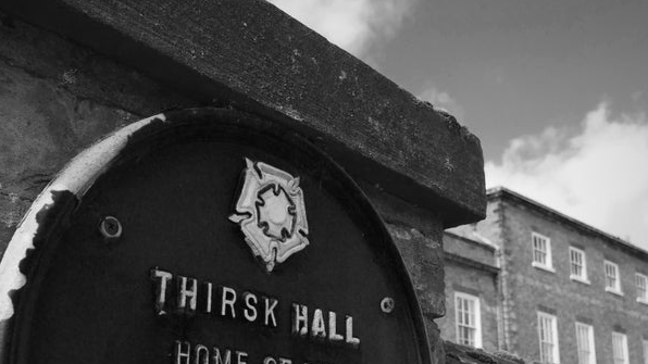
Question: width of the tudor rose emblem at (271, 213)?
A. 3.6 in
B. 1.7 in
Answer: A

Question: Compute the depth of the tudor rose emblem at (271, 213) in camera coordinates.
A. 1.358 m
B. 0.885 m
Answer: B

